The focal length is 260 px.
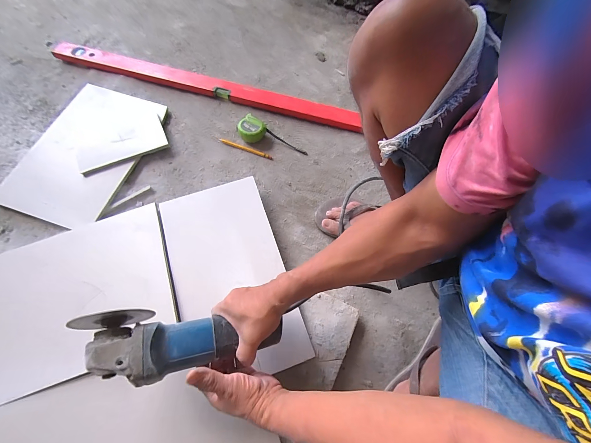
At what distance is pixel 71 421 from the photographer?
431mm

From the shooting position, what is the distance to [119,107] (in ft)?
2.19

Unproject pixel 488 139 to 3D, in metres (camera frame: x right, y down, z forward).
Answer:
(0.157, -0.067, 0.212)

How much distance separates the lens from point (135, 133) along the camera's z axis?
631 mm

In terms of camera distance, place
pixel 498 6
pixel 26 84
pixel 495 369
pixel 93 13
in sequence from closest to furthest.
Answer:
1. pixel 495 369
2. pixel 498 6
3. pixel 26 84
4. pixel 93 13

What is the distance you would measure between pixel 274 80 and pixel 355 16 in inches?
15.57

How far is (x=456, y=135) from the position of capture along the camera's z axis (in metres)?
0.26

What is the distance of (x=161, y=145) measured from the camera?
0.63 metres

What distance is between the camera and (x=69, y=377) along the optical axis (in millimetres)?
440

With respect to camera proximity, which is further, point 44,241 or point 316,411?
point 44,241

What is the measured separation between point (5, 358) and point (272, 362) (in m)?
0.45

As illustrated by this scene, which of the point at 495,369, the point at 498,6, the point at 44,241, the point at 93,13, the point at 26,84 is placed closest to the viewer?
the point at 495,369

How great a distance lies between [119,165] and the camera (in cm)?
60.4

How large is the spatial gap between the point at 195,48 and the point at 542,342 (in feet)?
3.13

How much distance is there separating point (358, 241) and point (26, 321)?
1.962 ft

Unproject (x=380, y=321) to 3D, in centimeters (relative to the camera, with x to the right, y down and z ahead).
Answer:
(17.5, 20.6, 53.6)

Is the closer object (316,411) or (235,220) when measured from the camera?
(316,411)

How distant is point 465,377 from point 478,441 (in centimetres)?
13.1

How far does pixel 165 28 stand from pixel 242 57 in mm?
258

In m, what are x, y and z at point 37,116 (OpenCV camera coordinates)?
(-0.655, -0.267, 0.663)

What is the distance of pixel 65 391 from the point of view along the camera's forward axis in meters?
0.44

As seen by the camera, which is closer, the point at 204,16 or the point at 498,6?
the point at 498,6

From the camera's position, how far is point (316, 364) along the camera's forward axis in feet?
1.56
